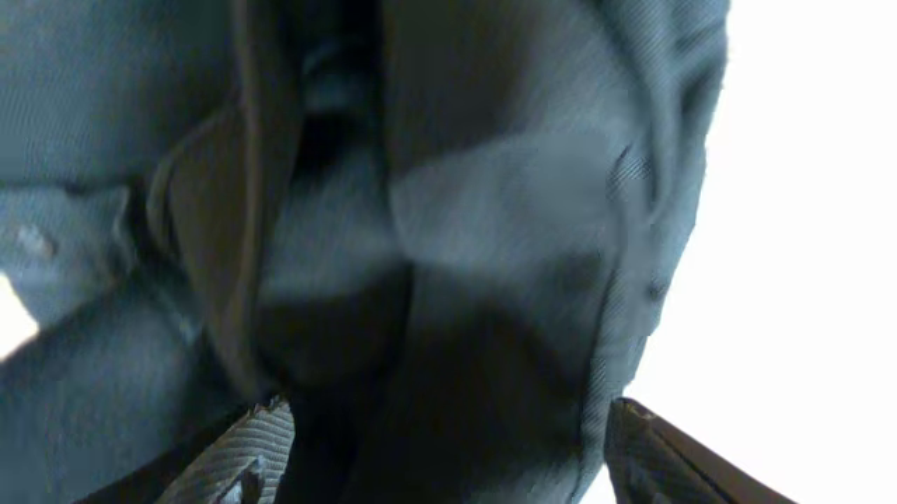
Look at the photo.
What left-right shift would put the TCP in line with the black T-shirt at (489, 210) in cm? No need to be exact. Tell me briefly. -> Just about 1 centimeter right.
Teleop check — nudging the hand 1 centimeter forward, would it still be short of the black T-shirt at (489, 210)? True or false? -> true
